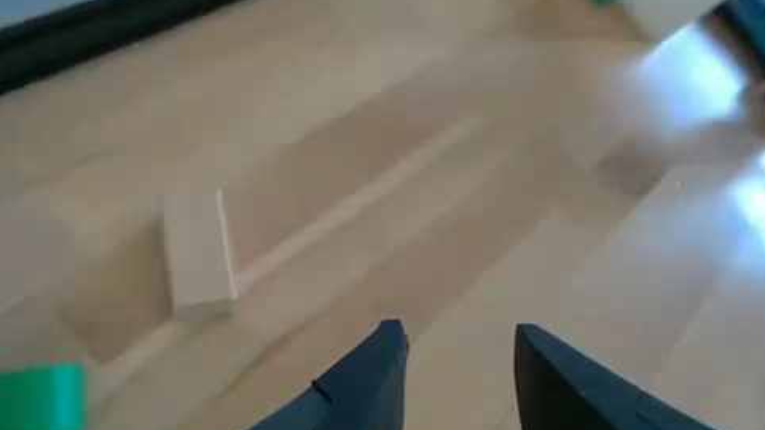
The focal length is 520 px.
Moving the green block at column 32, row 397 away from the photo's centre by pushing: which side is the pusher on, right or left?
Right.
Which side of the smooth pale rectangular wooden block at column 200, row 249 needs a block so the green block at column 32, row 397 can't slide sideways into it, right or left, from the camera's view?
Left.
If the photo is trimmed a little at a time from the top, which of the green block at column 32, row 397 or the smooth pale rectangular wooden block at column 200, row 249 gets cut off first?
The smooth pale rectangular wooden block.
